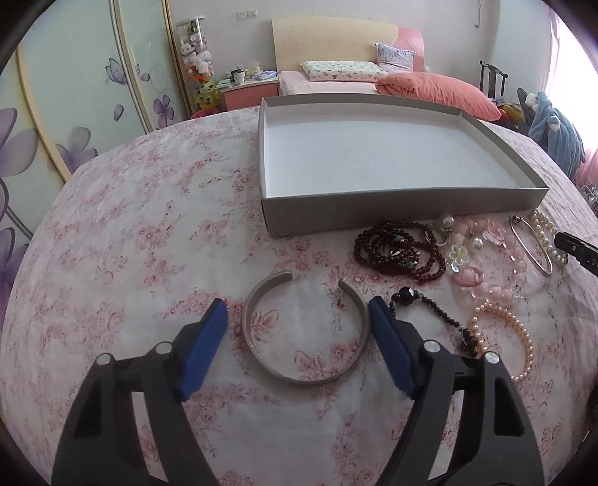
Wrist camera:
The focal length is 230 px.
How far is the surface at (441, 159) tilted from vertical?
89 degrees.
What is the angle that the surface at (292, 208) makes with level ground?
88 degrees.
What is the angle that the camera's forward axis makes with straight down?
38 degrees.
